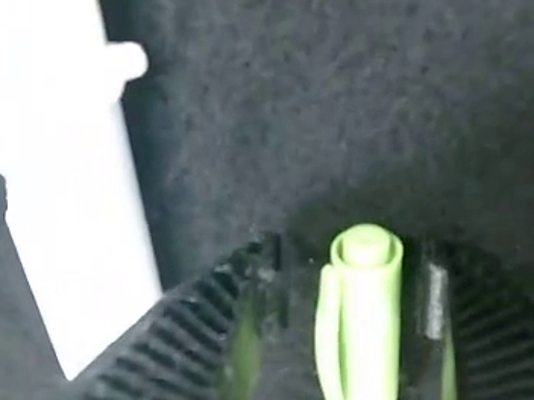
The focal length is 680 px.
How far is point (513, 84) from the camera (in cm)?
9.8
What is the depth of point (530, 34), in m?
0.09
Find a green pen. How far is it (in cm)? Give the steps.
Position in the image: (358, 302)
Endpoints: (319, 378), (398, 381)
Apparent size = √((398 - 319)² + (381 - 378)²) = 79 px
Physical size ≈ 1.5 cm
Depth = focal length · physical size / apparent size = 680 · 1.5 / 79 = 12.9 cm
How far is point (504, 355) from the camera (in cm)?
9.7
